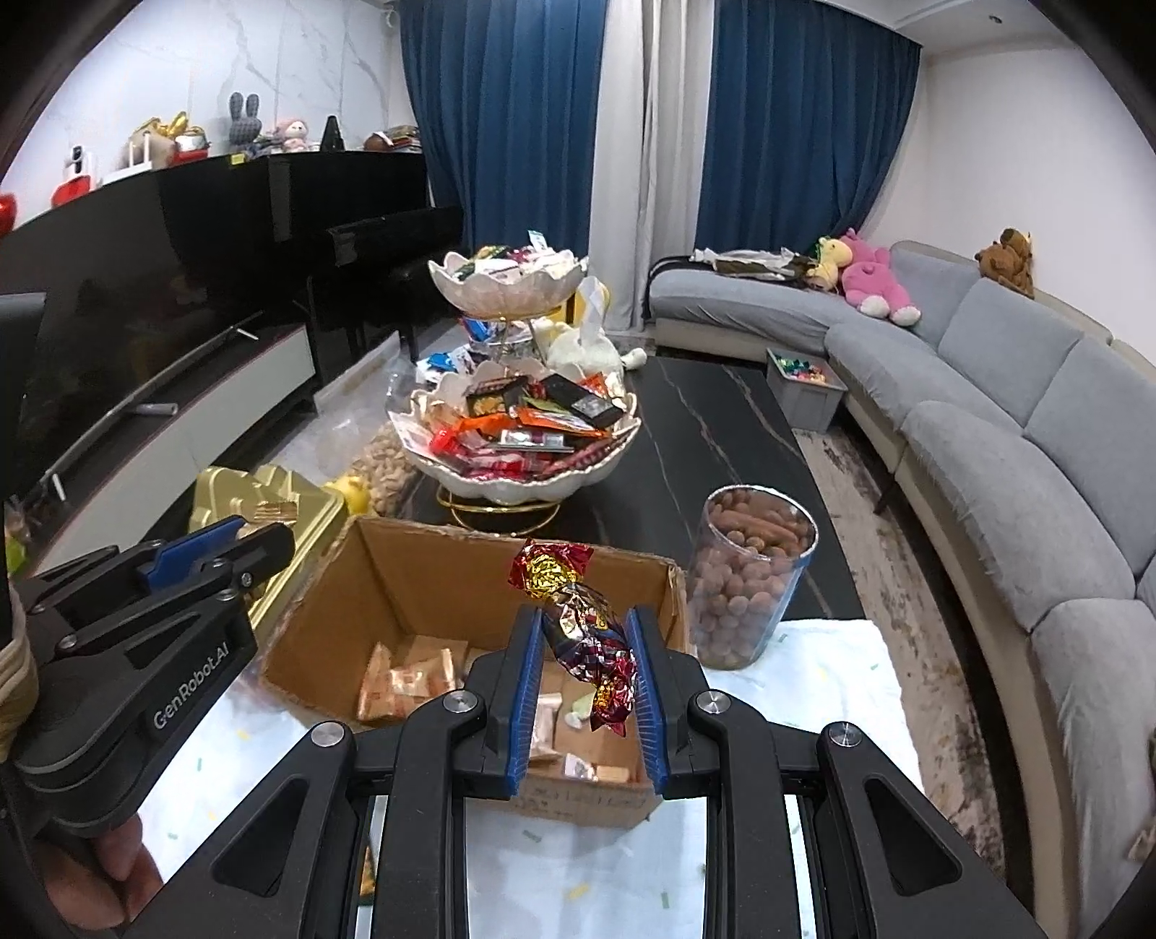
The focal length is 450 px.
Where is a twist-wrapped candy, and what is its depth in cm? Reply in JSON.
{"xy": [584, 633], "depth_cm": 10.7}
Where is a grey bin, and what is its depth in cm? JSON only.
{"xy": [808, 405], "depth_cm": 147.5}
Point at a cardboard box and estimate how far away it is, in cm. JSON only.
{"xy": [415, 588], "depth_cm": 33.1}
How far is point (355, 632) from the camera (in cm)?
29.6
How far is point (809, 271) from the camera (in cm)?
180.7
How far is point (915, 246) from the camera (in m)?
1.720
